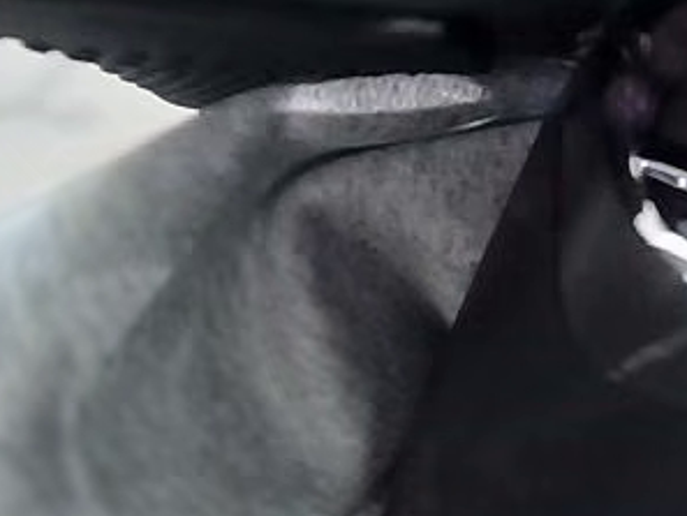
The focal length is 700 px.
[request] Is the point at <241, 28> out past 4 cm from the camera? Answer yes or no.
[reply] yes
[request] what depth is the point at <528, 84> at
Measure in centimetres.
[reply] 7.3
[request] Range to the point at <662, 262> (centimetres)?
[reply] 5.8
